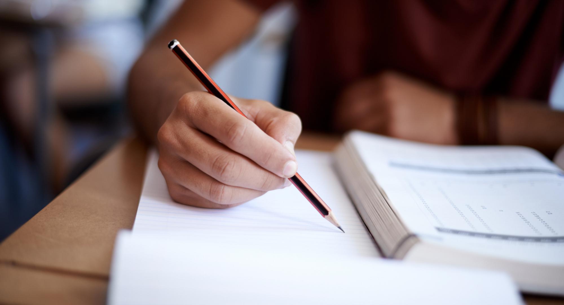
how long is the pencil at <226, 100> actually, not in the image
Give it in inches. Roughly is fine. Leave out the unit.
6

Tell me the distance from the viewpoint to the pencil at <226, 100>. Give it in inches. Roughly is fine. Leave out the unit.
13

